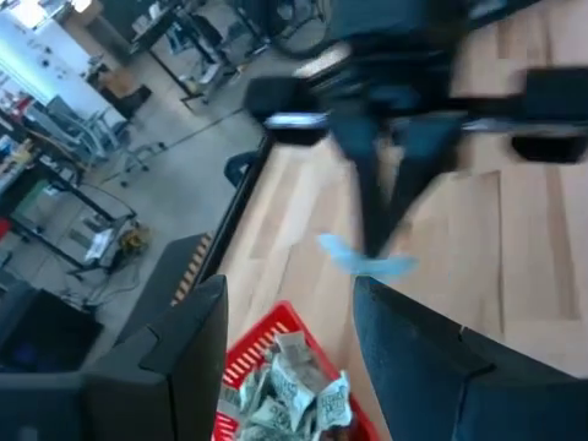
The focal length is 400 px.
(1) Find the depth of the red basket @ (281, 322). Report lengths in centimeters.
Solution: 35.8 cm
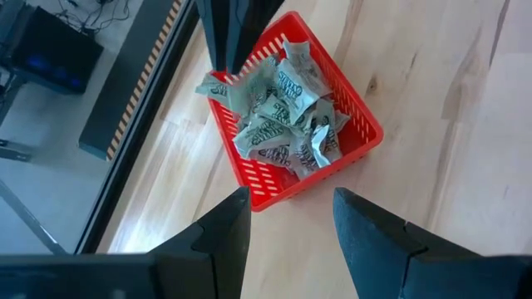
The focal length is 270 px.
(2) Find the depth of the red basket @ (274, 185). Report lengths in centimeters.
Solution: 25.5 cm
